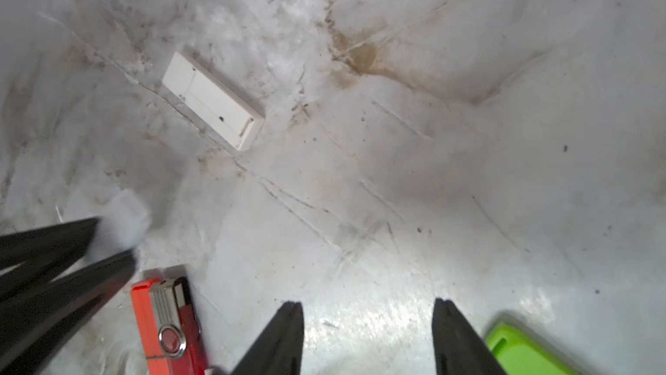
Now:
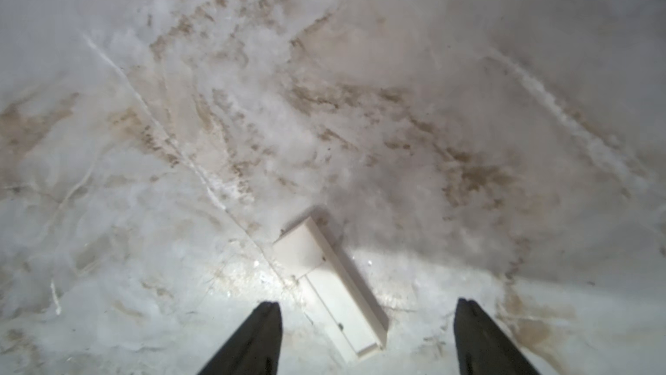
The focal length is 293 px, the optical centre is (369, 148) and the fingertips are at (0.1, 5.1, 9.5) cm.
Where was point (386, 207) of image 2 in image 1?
[230, 18]
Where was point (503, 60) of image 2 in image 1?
out of view
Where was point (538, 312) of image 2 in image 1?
[360, 36]
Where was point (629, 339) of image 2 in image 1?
[437, 18]
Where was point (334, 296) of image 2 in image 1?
[209, 96]
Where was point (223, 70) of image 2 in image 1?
out of view
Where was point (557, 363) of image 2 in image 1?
[393, 73]
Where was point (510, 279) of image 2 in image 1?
[330, 22]
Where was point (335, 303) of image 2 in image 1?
[212, 101]
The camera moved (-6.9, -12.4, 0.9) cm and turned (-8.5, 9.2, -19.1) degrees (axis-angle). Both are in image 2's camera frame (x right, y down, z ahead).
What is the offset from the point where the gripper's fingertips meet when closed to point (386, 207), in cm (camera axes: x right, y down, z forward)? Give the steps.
Match in image 1: (230, 18)
Lens distortion: small
Without the rotation = (230, 18) rotated by (8.5, -9.2, 19.1) degrees = (220, -108)
Parallax in y = -108 - 207 = -315 px
Pixels from centre = -108 - 148 = -256 px
Depth = (focal length * move down - pixels from centre * move ahead) / parallax = (293 * (-12.4) - (-256) * 0.9) / (-315) = (-3633.2 - (-230.4)) / (-315) = -3402.8 / (-315) = 10.8 cm
Right of the camera ≈ 0.6 cm
Down from the camera ≈ 2.0 cm
Offset = (right, down, depth) - fingertips = (0.6, 2.0, 10.8) - (0.1, 5.1, 9.5) = (0.5, -3.1, 1.3) cm
Would closing now pinch that exact spot? no
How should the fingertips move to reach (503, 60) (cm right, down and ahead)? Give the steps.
Match in image 1: out of view, so can't triangulate
Depth ≈ 10.0 cm
Right of the camera ≈ 4.6 cm
Down from the camera ≈ -2.8 cm
Offset = (right, down, depth) - fingertips = (4.6, -2.8, 10.0) - (0.1, 5.1, 9.5) = (4.5, -7.9, 0.5) cm
Would closing now pinch that exact spot? no
